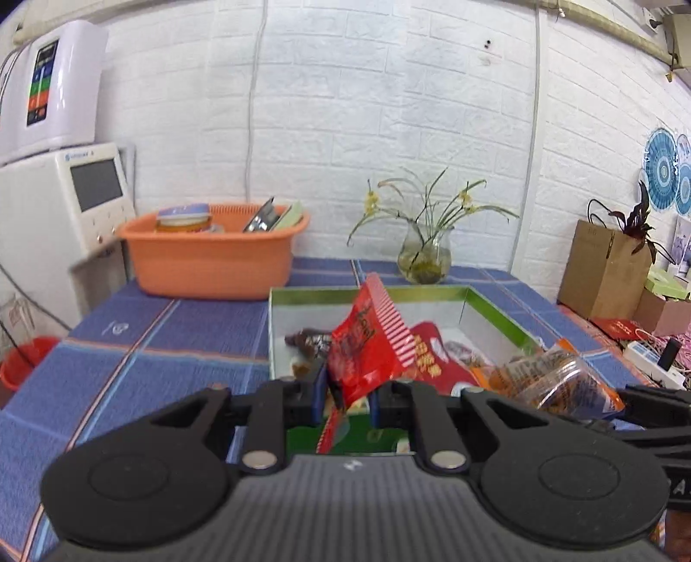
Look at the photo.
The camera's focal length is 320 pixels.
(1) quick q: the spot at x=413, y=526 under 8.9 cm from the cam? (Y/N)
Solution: Y.
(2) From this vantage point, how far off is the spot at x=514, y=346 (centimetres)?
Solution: About 35.1 cm.
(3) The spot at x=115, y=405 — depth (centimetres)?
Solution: About 24.5 cm.
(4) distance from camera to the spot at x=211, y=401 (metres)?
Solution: About 0.082 m.
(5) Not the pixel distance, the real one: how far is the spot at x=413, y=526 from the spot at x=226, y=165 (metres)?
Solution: About 0.721 m.
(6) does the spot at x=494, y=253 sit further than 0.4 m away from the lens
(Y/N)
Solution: Y.
